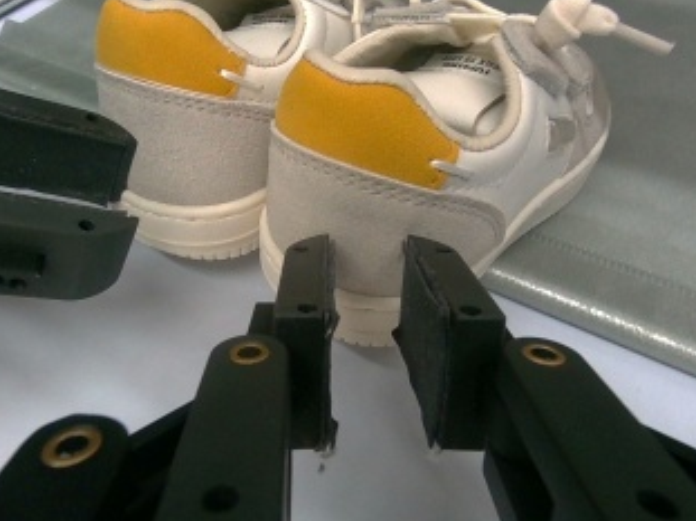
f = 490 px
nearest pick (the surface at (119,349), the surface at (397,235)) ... the surface at (397,235)
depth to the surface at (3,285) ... 9.7cm
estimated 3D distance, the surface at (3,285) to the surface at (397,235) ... 8.2cm
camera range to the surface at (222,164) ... 13.2cm
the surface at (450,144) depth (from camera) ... 8.7cm
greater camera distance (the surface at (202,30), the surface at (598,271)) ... the surface at (598,271)
